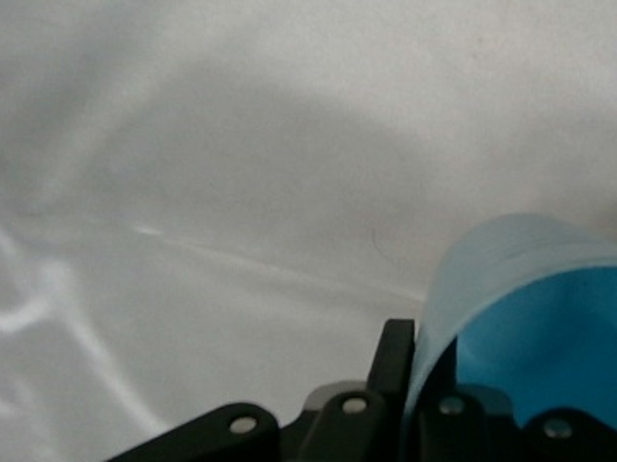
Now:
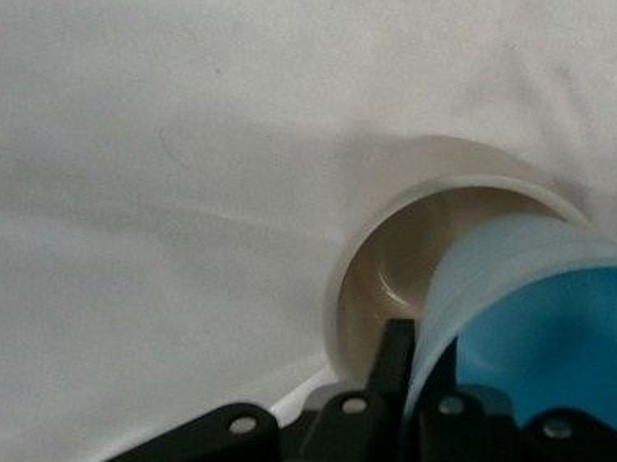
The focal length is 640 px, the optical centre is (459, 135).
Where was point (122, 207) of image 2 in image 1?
[337, 288]
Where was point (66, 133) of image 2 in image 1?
[299, 231]
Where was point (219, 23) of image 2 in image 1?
[424, 150]
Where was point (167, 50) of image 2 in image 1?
[381, 169]
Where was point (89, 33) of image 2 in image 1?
[323, 156]
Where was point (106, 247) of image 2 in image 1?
[322, 318]
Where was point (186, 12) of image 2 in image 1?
[399, 140]
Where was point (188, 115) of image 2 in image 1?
[394, 220]
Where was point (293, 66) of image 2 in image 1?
[479, 184]
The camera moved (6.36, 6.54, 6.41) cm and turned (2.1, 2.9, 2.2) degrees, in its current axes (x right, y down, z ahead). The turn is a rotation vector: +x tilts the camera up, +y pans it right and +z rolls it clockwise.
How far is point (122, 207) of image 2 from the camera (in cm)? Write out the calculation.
Same point in image 1: (337, 288)
Lens distortion: small
With the camera's turn undone = (337, 288) rotated by (-2.1, -2.9, -2.2) degrees = (308, 320)
Parallax in x = 308 − 122 = 186 px
Pixels from centre = 308 − 459 = -151 px
Depth = (focal length × move right − pixels from centre × move ahead) ÷ parallax = (640 × 6.36 − (-151) × 6.41) ÷ 186 = (4070.4 − (-967.91)) ÷ 186 = 5038.31 ÷ 186 = 27.1 cm
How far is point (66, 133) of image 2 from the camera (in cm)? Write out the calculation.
Same point in image 1: (299, 231)
Lens distortion: small
With the camera's turn undone = (299, 231) rotated by (-2.1, -2.9, -2.2) degrees = (267, 263)
Parallax in x = 267 − 66 = 201 px
Pixels from centre = 267 − 459 = -192 px
Depth = (focal length × move right − pixels from centre × move ahead) ÷ parallax = (640 × 6.36 − (-192) × 6.41) ÷ 201 = (4070.4 − (-1230.72)) ÷ 201 = 5301.12 ÷ 201 = 26.4 cm
